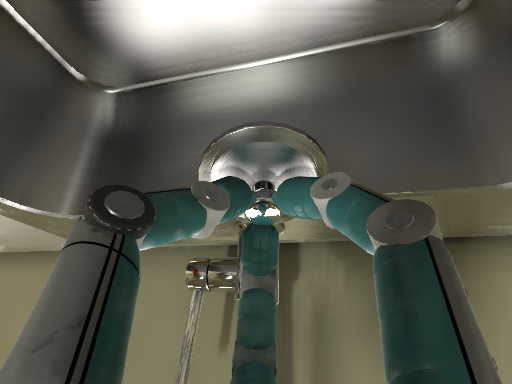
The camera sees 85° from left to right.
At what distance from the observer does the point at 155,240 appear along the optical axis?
8.5 cm

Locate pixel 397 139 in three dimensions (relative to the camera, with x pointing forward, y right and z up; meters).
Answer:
(0.242, 0.122, 0.045)

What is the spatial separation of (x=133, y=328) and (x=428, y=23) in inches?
18.56

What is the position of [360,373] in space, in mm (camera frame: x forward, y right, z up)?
(274, 102, -177)

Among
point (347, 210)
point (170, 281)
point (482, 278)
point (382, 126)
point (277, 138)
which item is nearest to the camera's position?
point (347, 210)

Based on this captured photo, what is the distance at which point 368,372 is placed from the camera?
0.896 ft

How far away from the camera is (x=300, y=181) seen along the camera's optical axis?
11.7 cm

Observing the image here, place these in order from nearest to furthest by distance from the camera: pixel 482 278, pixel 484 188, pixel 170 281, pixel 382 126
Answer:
pixel 484 188, pixel 382 126, pixel 482 278, pixel 170 281

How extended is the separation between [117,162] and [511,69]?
0.37m

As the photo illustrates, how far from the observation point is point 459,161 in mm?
221

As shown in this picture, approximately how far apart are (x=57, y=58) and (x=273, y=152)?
1.102ft

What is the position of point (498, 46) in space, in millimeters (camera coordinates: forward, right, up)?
(227, 196, 118)

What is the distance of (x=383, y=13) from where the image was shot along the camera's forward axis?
265 mm

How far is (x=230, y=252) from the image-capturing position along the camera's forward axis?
367 mm

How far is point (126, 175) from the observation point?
307mm

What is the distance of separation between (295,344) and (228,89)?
289 millimetres

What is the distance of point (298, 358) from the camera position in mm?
293

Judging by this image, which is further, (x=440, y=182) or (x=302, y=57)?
(x=302, y=57)

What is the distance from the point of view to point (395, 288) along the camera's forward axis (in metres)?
0.06

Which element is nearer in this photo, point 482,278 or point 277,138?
point 277,138

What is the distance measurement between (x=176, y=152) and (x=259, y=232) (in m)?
0.20

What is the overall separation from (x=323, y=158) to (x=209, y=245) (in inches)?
10.94

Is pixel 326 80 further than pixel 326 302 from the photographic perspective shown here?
No
